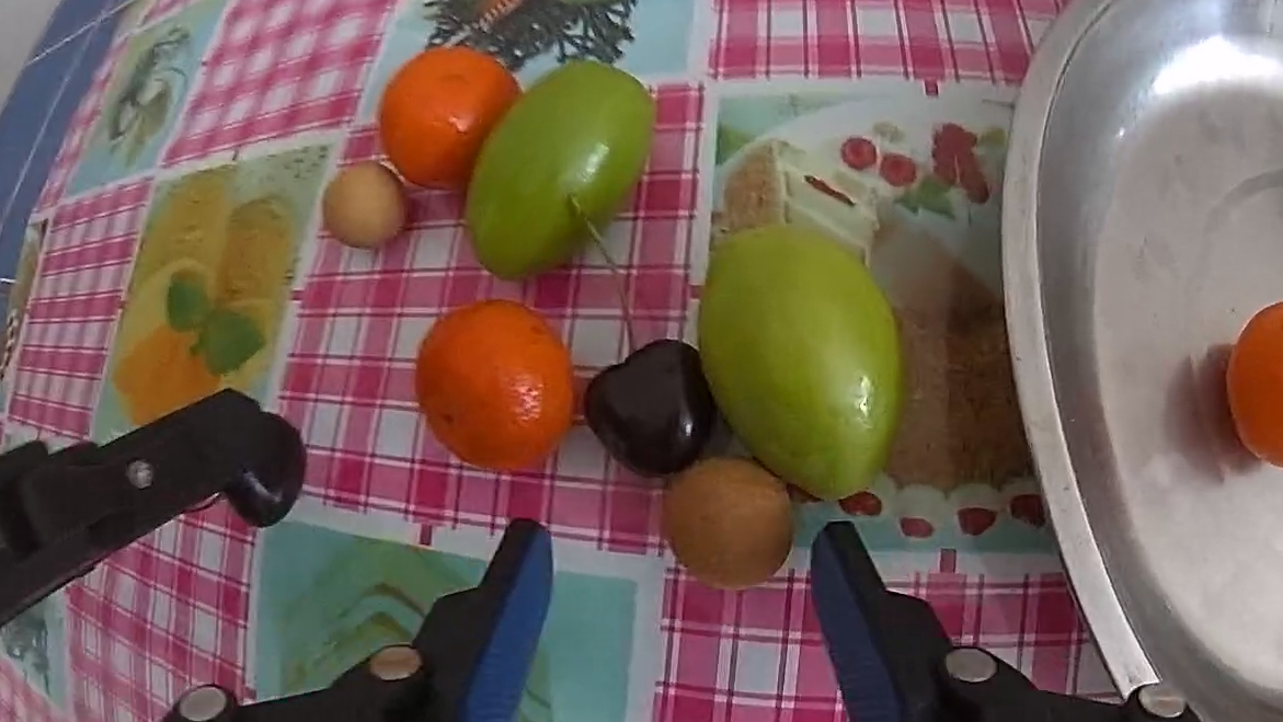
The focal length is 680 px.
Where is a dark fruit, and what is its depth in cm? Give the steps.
Pixel: (652, 409)
Endpoints: (624, 358), (690, 464)
Size in the image = √((690 − 624)² + (464 − 358)²) = 125 px
Actual size ≈ 2.5 cm
Depth = focal length × actual size / size in the image = 680 × 2.5 / 125 = 13.6 cm
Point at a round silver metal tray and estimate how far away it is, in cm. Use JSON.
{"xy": [1224, 141], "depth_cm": 13.6}
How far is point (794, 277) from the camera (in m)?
0.119
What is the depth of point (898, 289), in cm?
14.8
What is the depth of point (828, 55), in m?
0.168
